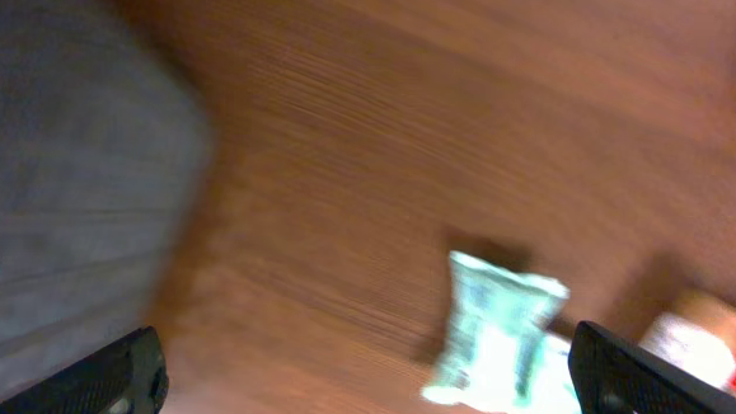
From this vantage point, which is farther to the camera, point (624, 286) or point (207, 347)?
point (207, 347)

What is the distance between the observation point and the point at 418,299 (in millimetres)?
371

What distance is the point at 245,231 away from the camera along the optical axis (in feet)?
1.263

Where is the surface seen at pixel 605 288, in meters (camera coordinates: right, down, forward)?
(0.208, 0.072, 0.359)

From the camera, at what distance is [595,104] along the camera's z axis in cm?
36.5

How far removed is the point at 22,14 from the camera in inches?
14.63

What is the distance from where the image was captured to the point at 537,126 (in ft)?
1.210

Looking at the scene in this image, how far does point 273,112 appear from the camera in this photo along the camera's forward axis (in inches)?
15.26

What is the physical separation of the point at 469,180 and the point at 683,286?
205 millimetres

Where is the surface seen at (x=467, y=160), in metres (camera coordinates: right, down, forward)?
(0.090, -0.042, 0.372)

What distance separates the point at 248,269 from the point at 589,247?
30.7cm

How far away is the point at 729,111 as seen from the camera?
14.02 inches

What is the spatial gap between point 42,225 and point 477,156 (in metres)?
0.395

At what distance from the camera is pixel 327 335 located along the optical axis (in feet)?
1.233

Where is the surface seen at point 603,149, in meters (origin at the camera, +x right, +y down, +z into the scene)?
(0.210, -0.052, 0.364)

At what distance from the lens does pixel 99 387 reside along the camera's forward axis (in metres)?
0.076

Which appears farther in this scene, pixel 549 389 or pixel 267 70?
pixel 267 70

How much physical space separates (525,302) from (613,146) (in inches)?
6.31

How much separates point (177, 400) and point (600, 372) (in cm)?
40.4

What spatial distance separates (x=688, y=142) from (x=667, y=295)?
0.135 metres
